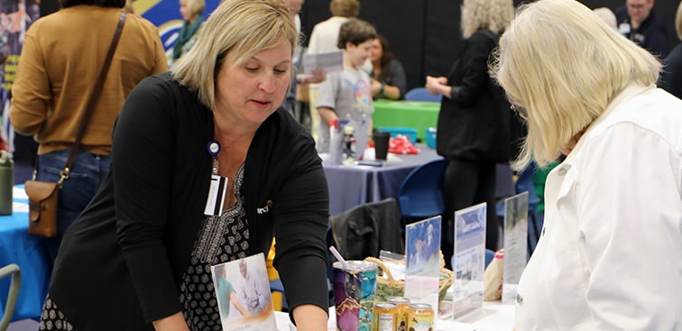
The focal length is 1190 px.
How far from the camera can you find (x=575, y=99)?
172 cm

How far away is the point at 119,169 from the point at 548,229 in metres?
0.87

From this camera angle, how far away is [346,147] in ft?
20.7

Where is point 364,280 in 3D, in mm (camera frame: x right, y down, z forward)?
(49, 233, 2423)

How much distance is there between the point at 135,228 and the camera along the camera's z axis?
2232mm

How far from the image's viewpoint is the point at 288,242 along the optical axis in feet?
7.72

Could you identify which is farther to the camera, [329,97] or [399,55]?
[399,55]

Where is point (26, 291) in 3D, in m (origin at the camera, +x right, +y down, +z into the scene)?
(-1.08, 0.43, 4.06)

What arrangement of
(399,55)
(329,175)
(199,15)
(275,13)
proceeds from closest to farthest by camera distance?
(275,13) < (329,175) < (199,15) < (399,55)

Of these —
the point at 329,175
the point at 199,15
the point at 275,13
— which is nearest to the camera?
the point at 275,13

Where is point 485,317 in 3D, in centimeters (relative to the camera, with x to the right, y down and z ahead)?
(36, 38, 294)

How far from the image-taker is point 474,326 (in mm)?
2825

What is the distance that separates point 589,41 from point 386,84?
7528 millimetres

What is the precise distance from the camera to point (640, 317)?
1594 mm

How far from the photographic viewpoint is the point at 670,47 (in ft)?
29.4

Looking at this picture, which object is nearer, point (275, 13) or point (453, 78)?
point (275, 13)

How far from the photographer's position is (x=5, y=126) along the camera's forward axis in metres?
9.90

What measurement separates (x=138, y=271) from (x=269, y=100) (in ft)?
1.32

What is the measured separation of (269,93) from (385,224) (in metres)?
1.81

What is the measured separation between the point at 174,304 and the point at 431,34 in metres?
8.11

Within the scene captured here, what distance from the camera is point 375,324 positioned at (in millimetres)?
2500

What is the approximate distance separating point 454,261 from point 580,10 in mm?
1219

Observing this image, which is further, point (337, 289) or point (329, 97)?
point (329, 97)
